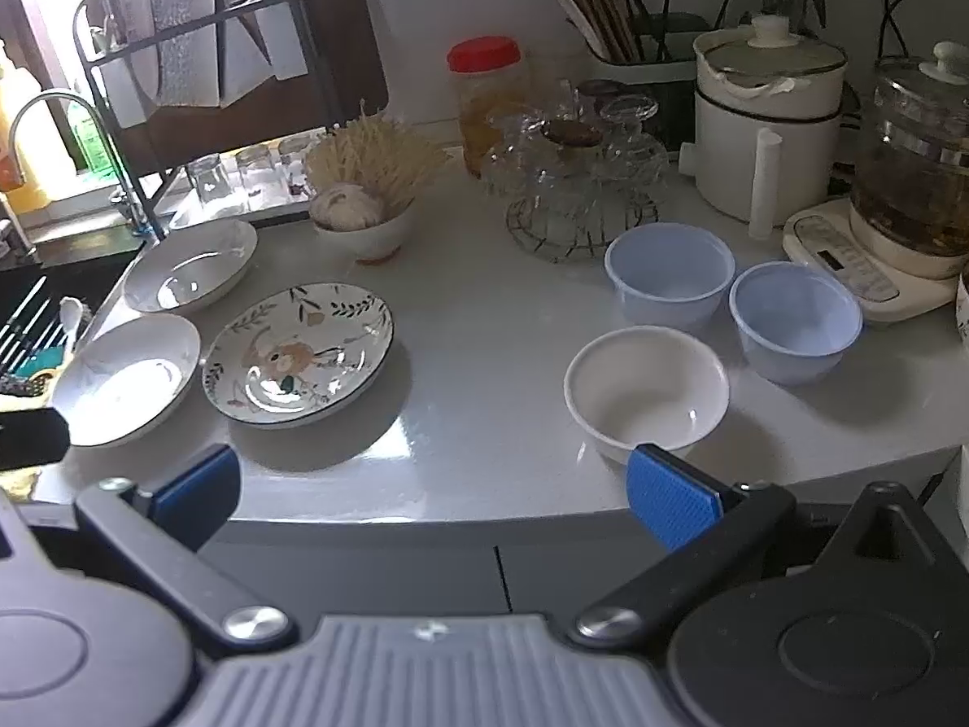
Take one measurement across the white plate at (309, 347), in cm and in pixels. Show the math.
Physical size ≈ 18.6 cm
Edges: (210, 400), (389, 310)
Size in pixels = √((389 − 210)² + (400 − 310)²) = 200 px
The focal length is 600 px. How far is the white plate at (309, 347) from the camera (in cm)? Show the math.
Depth = focal length × physical size / size in pixels = 600 × 18.6 / 200 = 55.8 cm
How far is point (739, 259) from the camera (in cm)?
55.4
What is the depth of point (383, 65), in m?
0.78
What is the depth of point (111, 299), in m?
0.72
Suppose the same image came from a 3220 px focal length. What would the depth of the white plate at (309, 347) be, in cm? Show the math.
Depth = focal length × physical size / size in pixels = 3220 × 18.6 / 200 = 299.5 cm
